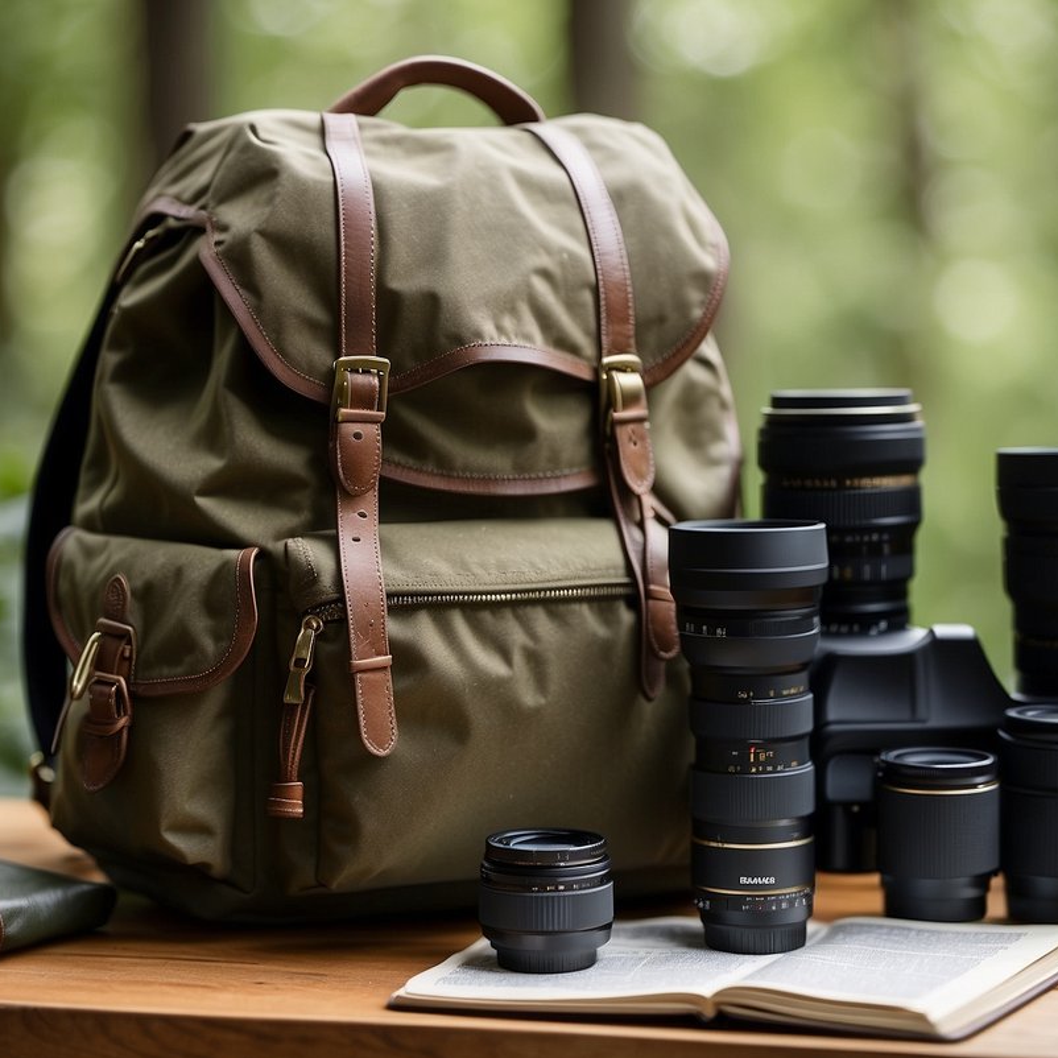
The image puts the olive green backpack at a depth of 124 cm.
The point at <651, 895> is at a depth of 131 cm.
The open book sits 111 cm from the camera.
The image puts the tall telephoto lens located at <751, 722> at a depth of 119 cm.
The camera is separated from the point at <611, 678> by 125 cm.
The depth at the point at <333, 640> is 119 cm.
